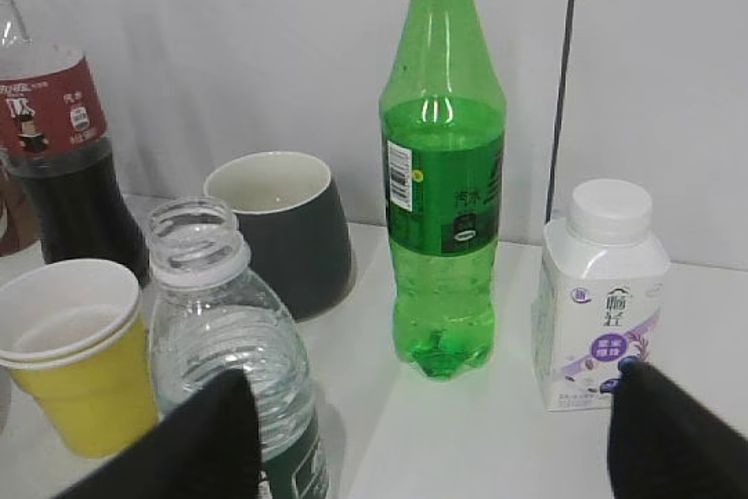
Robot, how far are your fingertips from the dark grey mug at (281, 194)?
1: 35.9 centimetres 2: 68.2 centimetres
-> 1: 35.9 centimetres
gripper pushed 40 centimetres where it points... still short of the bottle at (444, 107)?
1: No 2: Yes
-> 1: No
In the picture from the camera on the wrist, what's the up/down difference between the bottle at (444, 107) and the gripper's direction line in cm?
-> 1.8 centimetres up.
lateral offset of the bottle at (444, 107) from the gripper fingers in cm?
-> 0.7 centimetres right.
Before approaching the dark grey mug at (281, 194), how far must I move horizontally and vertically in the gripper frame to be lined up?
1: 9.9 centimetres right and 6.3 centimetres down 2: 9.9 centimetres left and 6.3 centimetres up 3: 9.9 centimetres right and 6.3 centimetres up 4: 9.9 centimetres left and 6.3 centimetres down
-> 4: 9.9 centimetres left and 6.3 centimetres down
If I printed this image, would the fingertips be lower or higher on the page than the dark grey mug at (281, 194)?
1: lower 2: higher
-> 1: lower
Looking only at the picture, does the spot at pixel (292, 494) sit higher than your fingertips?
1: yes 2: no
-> 2: no
